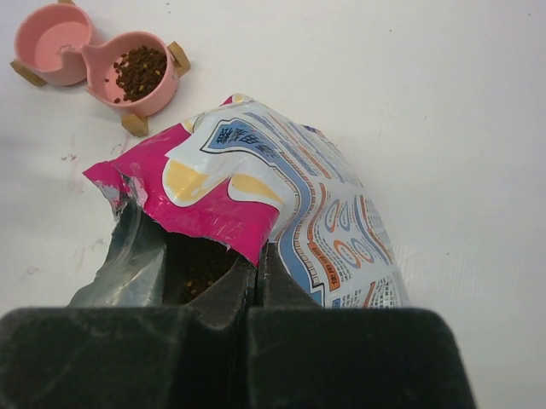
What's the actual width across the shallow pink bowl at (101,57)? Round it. 13 cm
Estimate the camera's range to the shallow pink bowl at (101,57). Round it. 51 cm
